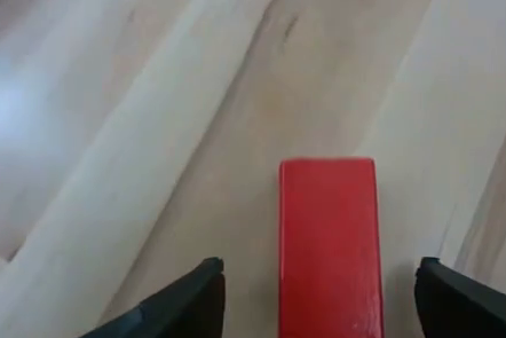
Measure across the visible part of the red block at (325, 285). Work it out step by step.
Real span ≈ 2.7 cm
Edges: (279, 285), (380, 285)
Span in pixels = 380 - 279 = 101 px
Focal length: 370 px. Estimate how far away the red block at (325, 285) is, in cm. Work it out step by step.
Distance = focal length * real span / span in pixels = 370 * 2.7 / 101 = 9.9 cm
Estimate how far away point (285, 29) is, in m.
0.144
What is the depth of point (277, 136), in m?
0.132
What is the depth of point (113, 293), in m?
0.121
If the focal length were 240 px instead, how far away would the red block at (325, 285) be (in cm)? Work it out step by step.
Distance = focal length * real span / span in pixels = 240 * 2.7 / 101 = 6.4 cm
